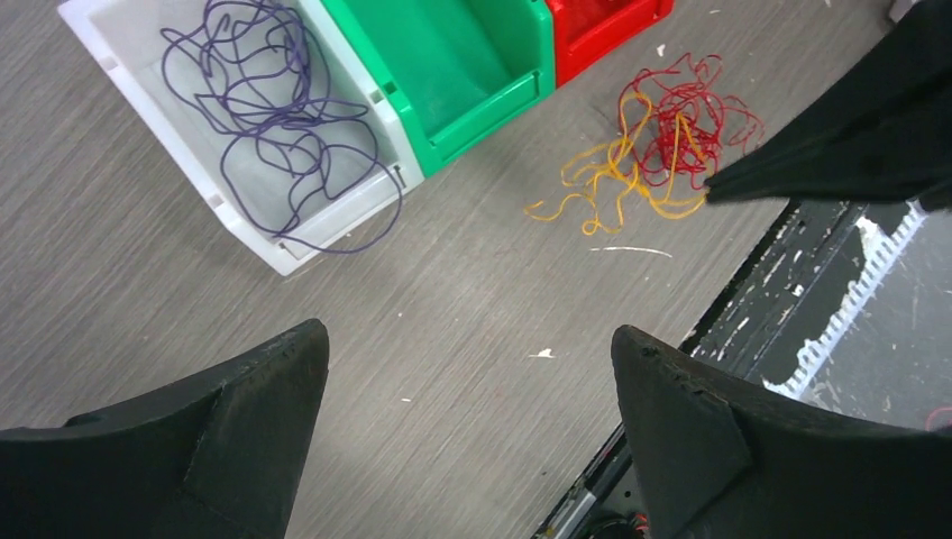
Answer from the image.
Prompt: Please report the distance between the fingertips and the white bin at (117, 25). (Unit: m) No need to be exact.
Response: ~0.28 m

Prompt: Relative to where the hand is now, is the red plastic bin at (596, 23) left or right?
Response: right

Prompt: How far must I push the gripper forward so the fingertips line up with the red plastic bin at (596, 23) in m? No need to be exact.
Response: ~0.32 m

